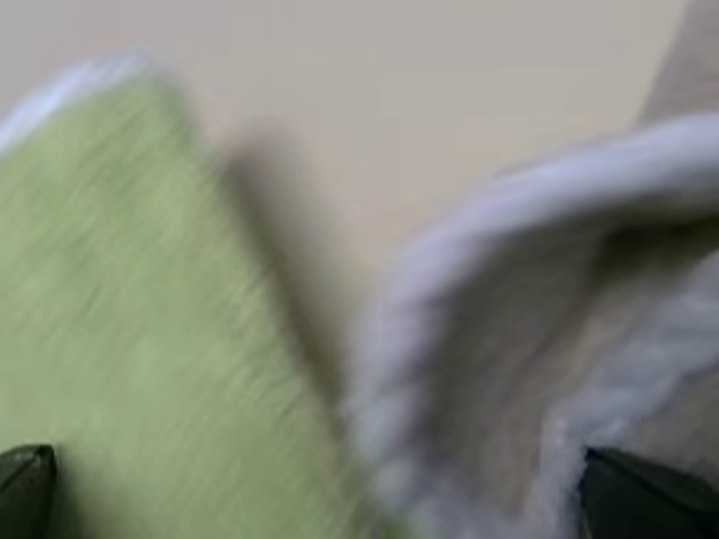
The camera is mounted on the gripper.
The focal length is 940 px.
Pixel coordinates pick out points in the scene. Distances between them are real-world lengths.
The distance of pixel x=701, y=413 from pixel x=317, y=83 is about 4 in.
By my estimate, pixel x=701, y=413 is 5 in from the camera.
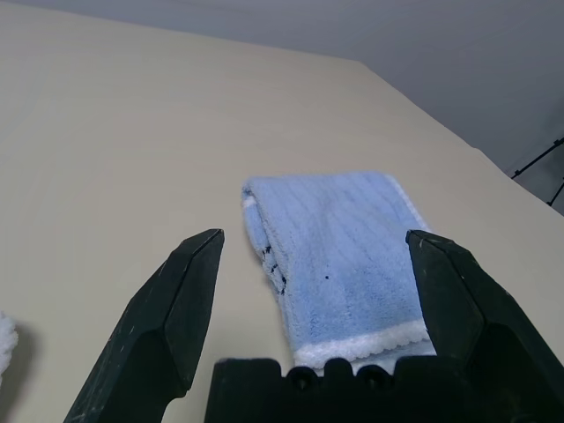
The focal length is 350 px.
The distance of pixel x=158, y=207 from pixel x=95, y=401 is about 8 in.
By my estimate, pixel x=111, y=107 is 15 in from the camera.
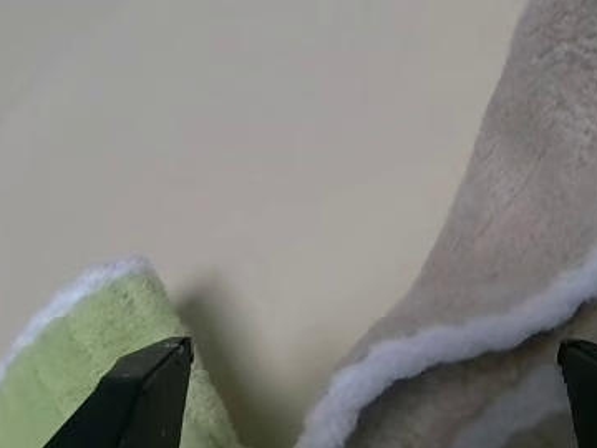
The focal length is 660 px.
The distance of pixel x=110, y=183 from pixel x=33, y=438 is about 6 in.
By my estimate, pixel x=135, y=209 is 10 in from the camera.
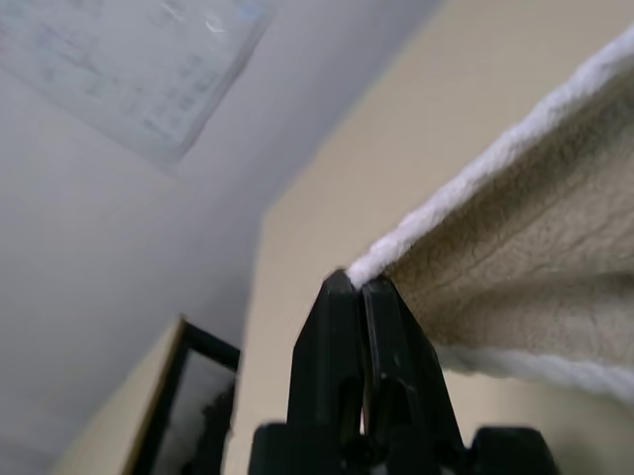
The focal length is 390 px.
The distance of pixel x=352, y=136 from pixel x=105, y=227 is about 36 in.
By my estimate, pixel x=240, y=296 is 57 in from the camera.
